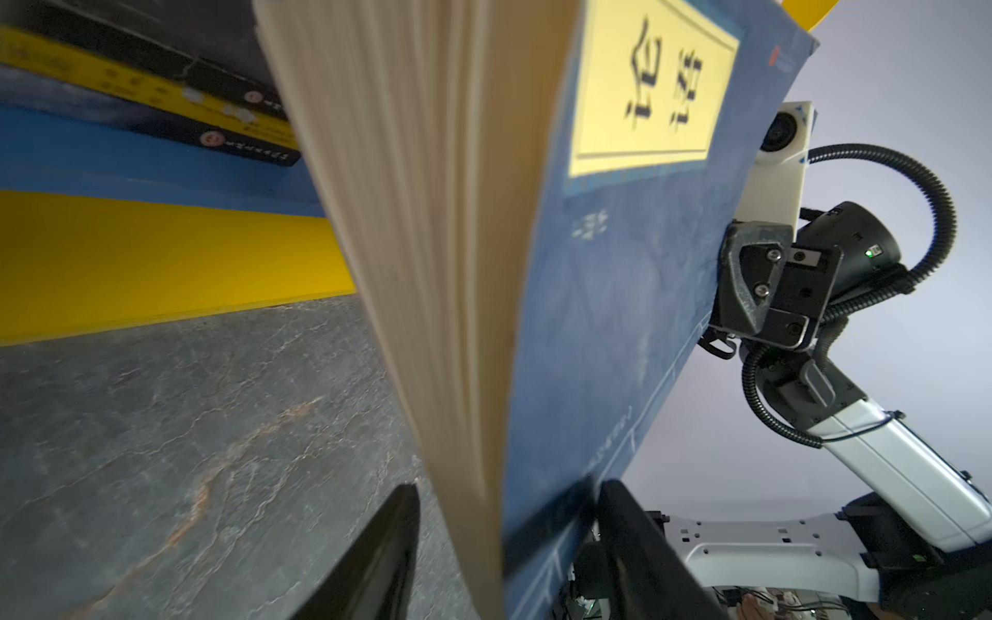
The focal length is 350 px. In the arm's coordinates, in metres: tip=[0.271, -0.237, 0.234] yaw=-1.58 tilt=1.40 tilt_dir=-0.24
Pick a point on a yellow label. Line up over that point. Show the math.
Yellow label: at (656, 67)
Where the gripper would land: (498, 507)
Offset right in the image ~ -0.052 m, after correcting for the viewing angle (in raw pixels, the point is right of the landing spot)
Offset up in the image ~ 0.041 m
Image right, in the arm's axes = (cos(yaw), sin(yaw)) = (cos(-1.58), sin(-1.58)) = (-0.009, -1.000)
Image up, in the arm's axes = (-sin(yaw), cos(yaw)) = (1.000, -0.009)
Move = offset right * image right + offset up * image up = -0.052 * (-0.009, -1.000) + 0.041 * (1.000, -0.009) = (0.041, 0.052) m
New position = tip + move = (0.271, -0.237) + (0.041, 0.052) = (0.312, -0.185) m
Distance to move = sqrt(0.041**2 + 0.052**2) = 0.066 m
Lined up before the move (within 0.02 m)? 0.066 >= 0.02, so no
